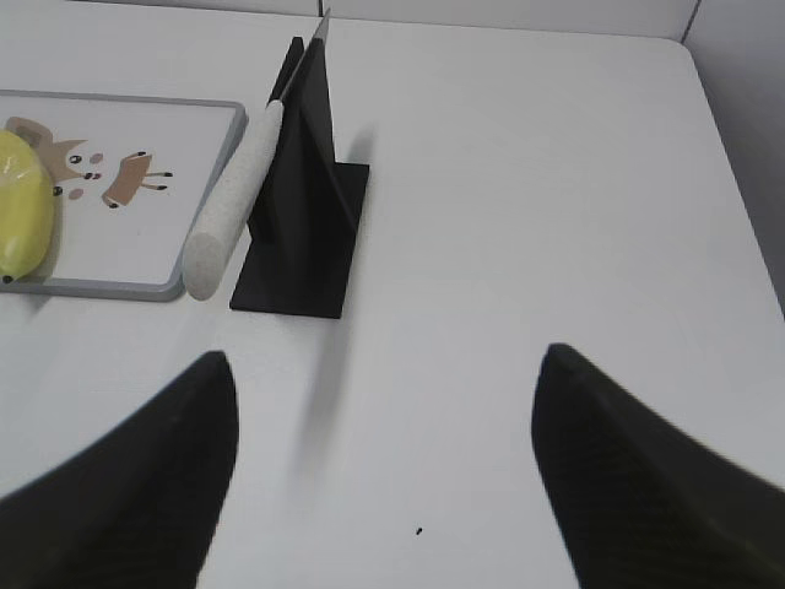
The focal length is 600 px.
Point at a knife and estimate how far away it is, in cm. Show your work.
Location: (234, 203)
Endpoints: (227, 163), (264, 179)
Size in the image = sqrt((264 - 227)^2 + (179 - 163)^2) = 40 px
Real size: about 2.0 cm
Depth = focal length * real size / size in the image = 600 * 2.0 / 40 = 30.0 cm
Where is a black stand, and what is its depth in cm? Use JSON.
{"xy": [301, 246], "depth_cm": 41.2}
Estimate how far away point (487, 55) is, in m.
0.606
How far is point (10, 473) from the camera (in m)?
0.351
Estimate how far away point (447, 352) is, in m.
0.400
